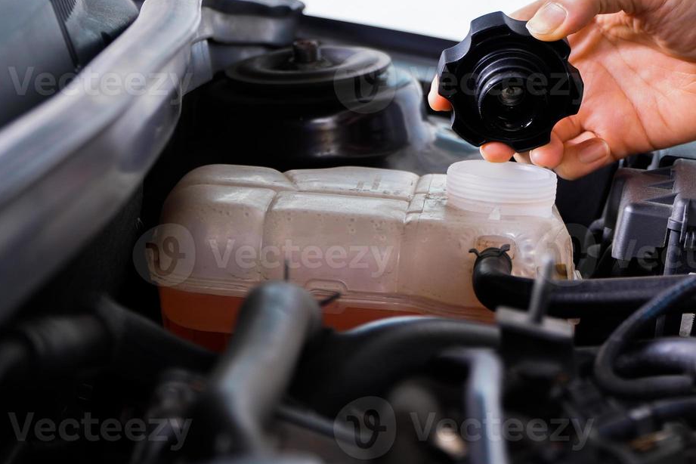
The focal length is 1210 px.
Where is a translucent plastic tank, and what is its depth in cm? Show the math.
Pixel: (348, 241)
Edges: (147, 254), (561, 221)
Apparent span = √((561 − 147)² + (254 − 221)²) = 415 px
Real span ≈ 23.3 cm
Distance from the camera = focal length × real span / apparent span = 1210 × 23.3 / 415 = 67.9 cm
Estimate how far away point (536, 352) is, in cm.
49.1
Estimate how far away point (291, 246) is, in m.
0.68
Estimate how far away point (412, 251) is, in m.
0.68
